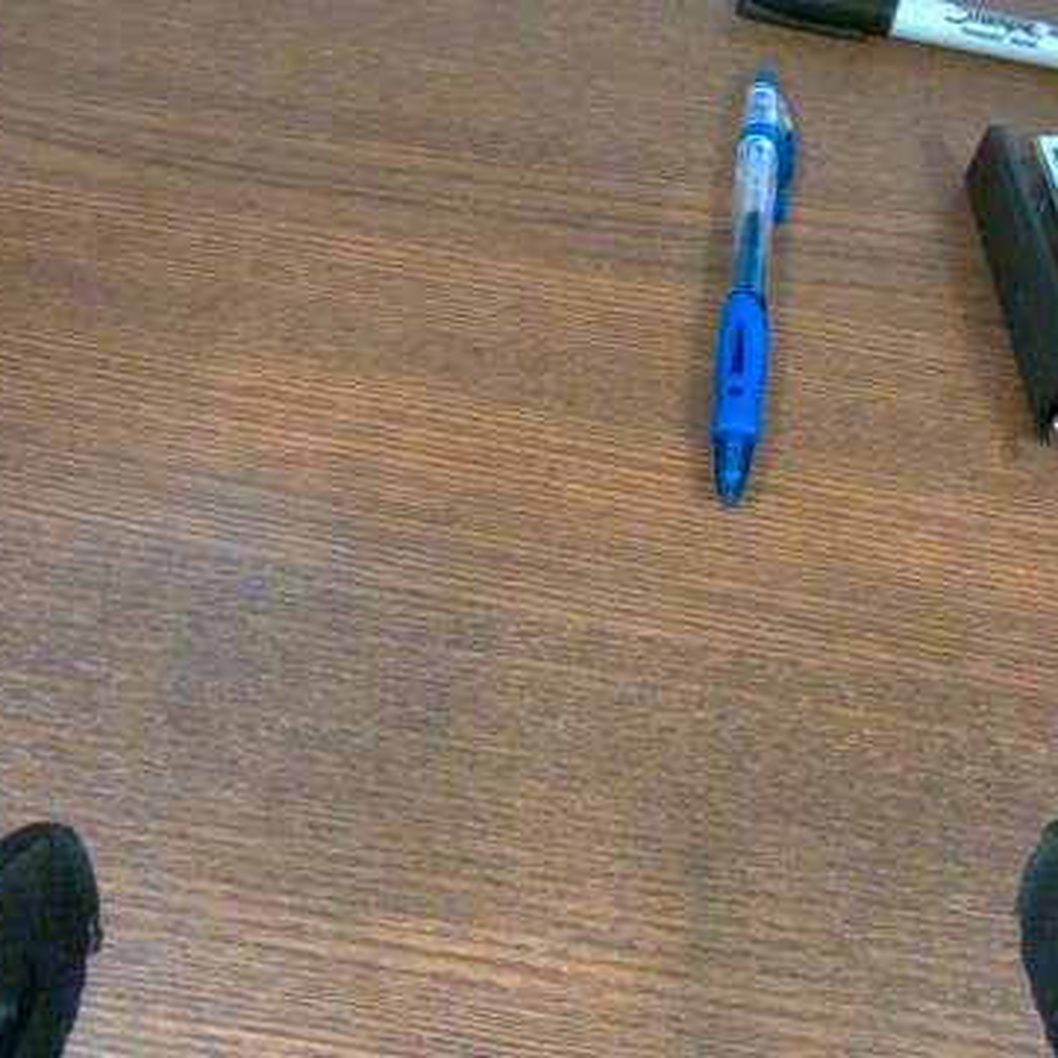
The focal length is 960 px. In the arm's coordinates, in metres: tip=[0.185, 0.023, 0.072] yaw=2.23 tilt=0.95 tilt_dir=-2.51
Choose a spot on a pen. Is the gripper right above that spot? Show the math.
Pen: pixel (765, 145)
Going straight down, the gripper lands at: (543, 944)
Error right in the image ~ 0.054 m
Error up in the image ~ 0.199 m
Image right, in the arm's axes = (cos(yaw), sin(yaw)) = (cos(2.23), sin(2.23)) = (-0.612, 0.790)
Image up, in the arm's axes = (-sin(yaw), cos(yaw)) = (-0.790, -0.612)
Move = error right * image right + error up * image up = 0.054 * (-0.612, 0.790) + 0.199 * (-0.790, -0.612) = (-0.190, -0.079) m
New position = tip + move = (0.185, 0.023) + (-0.190, -0.079) = (-0.005, -0.056) m
Distance to move = sqrt((-0.190)**2 + (-0.079)**2) = 0.206 m
Lined up (within 0.02 m)? 0.206 >= 0.02, so no
